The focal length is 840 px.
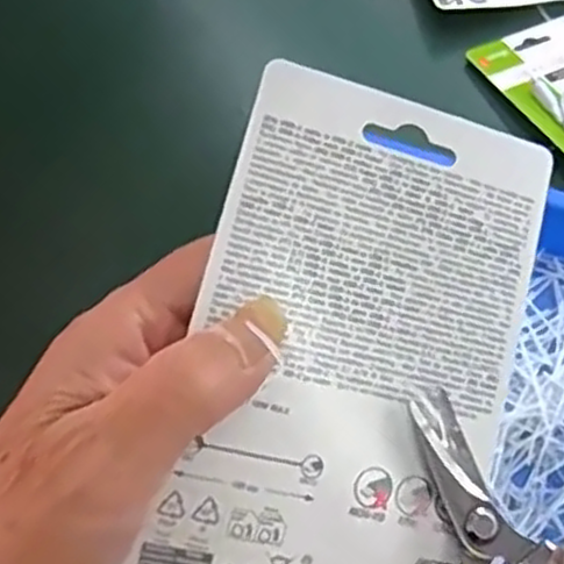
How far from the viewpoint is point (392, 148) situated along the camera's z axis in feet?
0.85

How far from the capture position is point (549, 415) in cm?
40.8

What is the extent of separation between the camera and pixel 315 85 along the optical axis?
0.841ft

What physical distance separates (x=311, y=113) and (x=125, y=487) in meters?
0.12

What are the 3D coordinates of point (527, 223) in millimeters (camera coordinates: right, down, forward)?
(80, -19, 265)

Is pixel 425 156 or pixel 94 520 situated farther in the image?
pixel 425 156

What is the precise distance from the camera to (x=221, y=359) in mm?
232

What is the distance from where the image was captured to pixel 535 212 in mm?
266

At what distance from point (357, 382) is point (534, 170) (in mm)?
90

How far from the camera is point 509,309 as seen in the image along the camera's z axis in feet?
0.86

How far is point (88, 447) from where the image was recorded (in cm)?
22.7

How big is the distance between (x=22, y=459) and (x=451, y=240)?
0.440 ft

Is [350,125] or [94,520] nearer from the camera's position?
[94,520]

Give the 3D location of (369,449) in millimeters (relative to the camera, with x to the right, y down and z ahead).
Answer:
(27, 49, 256)

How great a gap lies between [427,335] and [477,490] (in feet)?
0.16

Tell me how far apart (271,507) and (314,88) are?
0.12 metres

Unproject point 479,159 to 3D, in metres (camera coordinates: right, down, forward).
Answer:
(0.064, -0.039, 0.263)

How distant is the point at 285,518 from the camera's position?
9.91 inches

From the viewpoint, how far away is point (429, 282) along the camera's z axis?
0.26 m

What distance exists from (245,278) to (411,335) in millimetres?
53
